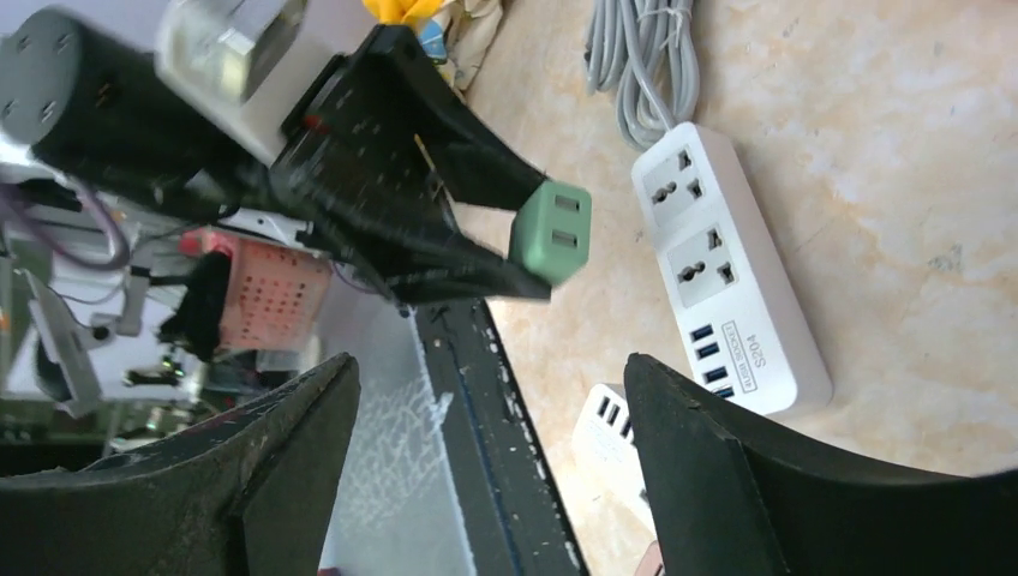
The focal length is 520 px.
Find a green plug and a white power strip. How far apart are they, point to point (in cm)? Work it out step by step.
Green plug: at (549, 243), depth ~ 22.7 cm
White power strip: at (747, 339), depth ~ 23.9 cm
Difference across the image ~ 10.2 cm
Depth difference = 23.9 - 22.7 = 1.2 cm
Straight-line distance = sqrt(difference across the image**2 + depth difference**2) = sqrt(10.2**2 + 1.2**2) = 10.3 cm
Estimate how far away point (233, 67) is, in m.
0.179
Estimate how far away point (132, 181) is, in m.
0.228
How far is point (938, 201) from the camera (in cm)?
21.3
